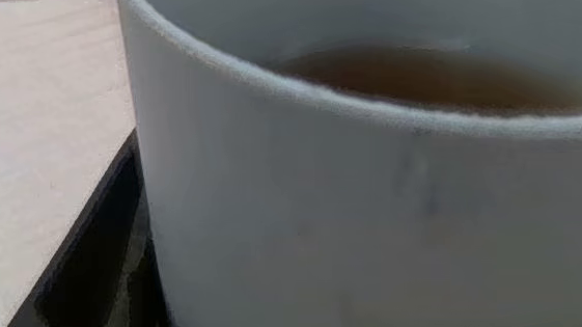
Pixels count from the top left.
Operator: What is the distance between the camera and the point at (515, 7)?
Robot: about 104 mm
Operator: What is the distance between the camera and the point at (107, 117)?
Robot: about 271 mm
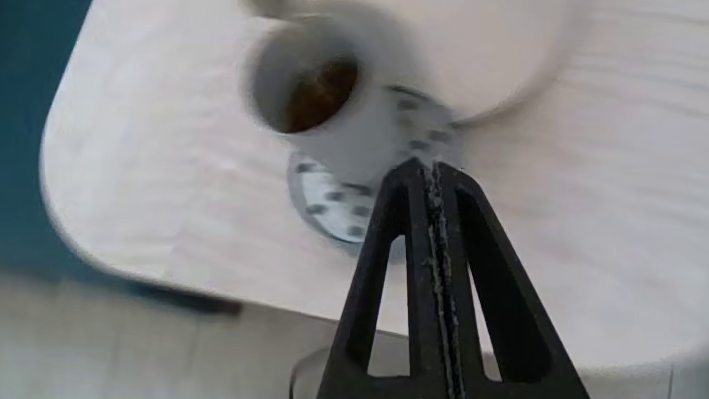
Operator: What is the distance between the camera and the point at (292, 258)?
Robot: about 503 mm
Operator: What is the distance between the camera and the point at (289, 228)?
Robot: about 513 mm
